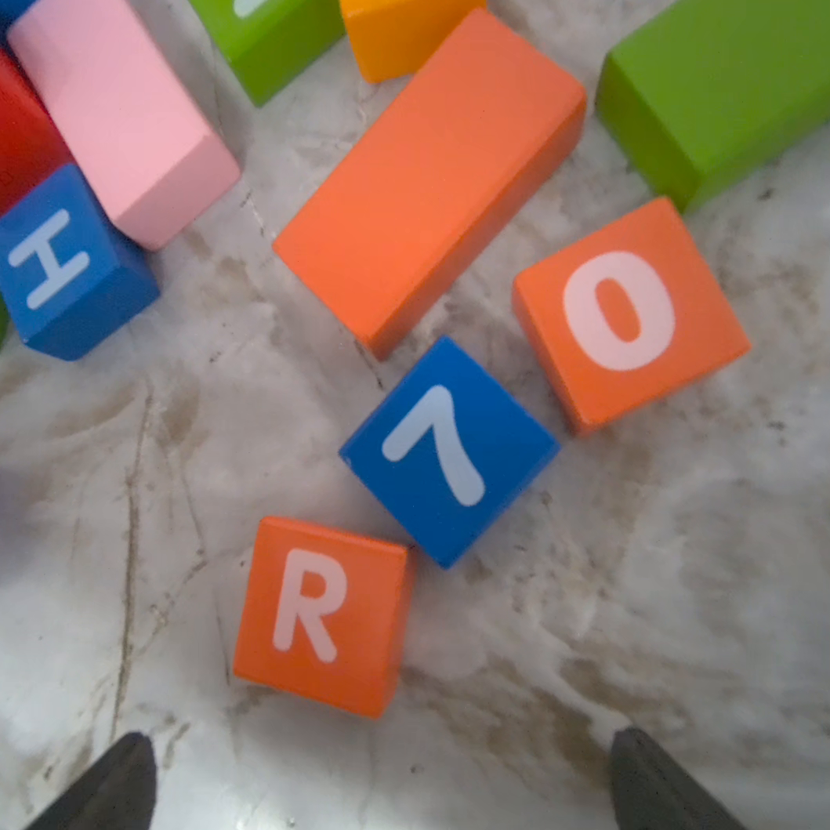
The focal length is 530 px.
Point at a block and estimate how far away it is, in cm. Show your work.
Location: (476, 134)
Edges: (371, 127), (495, 234)
Span in the image = sqrt((495 - 371)^2 + (234 - 127)^2) = 164 px
Physical span: about 3.1 cm
Depth = focal length * physical span / span in the image = 530 * 3.1 / 164 = 10.0 cm
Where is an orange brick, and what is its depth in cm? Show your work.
Location: (622, 307)
Edges: (583, 239), (666, 394)
Span in the image = sqrt((666 - 583)^2 + (394 - 239)^2) = 176 px
Physical span: about 2.9 cm
Depth = focal length * physical span / span in the image = 530 * 2.9 / 176 = 8.7 cm
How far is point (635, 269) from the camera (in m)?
0.090
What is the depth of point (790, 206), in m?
0.100
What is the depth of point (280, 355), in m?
0.120
